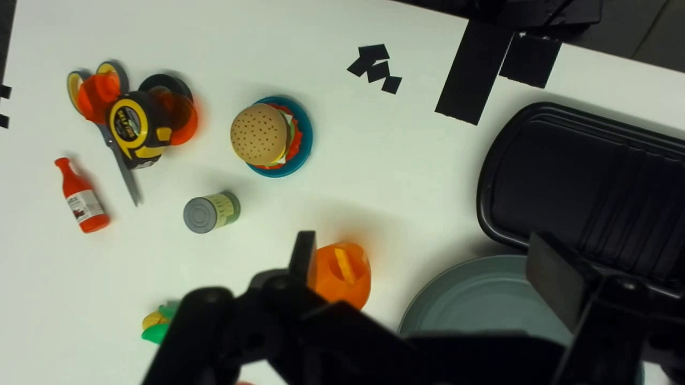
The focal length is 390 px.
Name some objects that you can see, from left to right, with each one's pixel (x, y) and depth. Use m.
- black tape piece: [5, 91]; 0.577 m
- orange translucent plastic object: [73, 184]; 0.535 m
- scissors: [75, 79]; 0.538 m
- red sauce bottle: [78, 192]; 0.531 m
- orange translucent plastic object: [98, 92]; 0.528 m
- yellow black tape measure: [138, 124]; 0.458 m
- black tape piece: [174, 85]; 0.504 m
- orange translucent plastic object: [183, 114]; 0.499 m
- small tin can: [204, 214]; 0.458 m
- toy hamburger: [273, 135]; 0.435 m
- blue plate: [304, 125]; 0.478 m
- orange translucent plastic object: [343, 271]; 0.474 m
- black tape piece: [368, 55]; 0.461 m
- black tape piece: [381, 70]; 0.459 m
- black tape piece: [391, 84]; 0.458 m
- black tape piece: [481, 51]; 0.434 m
- gray plate: [494, 293]; 0.454 m
- black tape piece: [530, 60]; 0.423 m
- black tray: [613, 192]; 0.407 m

